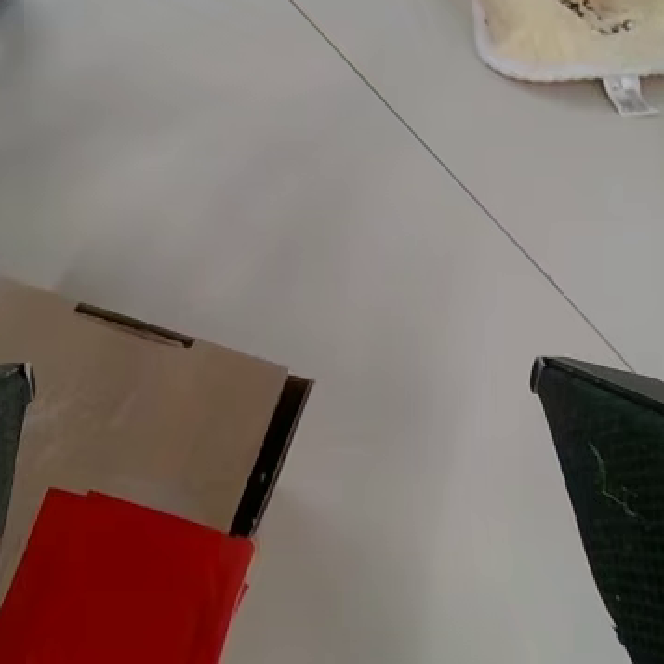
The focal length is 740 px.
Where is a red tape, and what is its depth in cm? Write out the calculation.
Location: (116, 624)
Opposite edges: (7, 592), (219, 655)
Size in pixels = sqrt((219 - 7)**2 + (655 - 592)**2) = 221 px
True size ~ 4.4 cm
Depth = focal length * true size / size in pixels = 740 * 4.4 / 221 = 14.7 cm
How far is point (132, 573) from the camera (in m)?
0.151
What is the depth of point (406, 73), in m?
0.414
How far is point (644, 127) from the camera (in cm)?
39.7
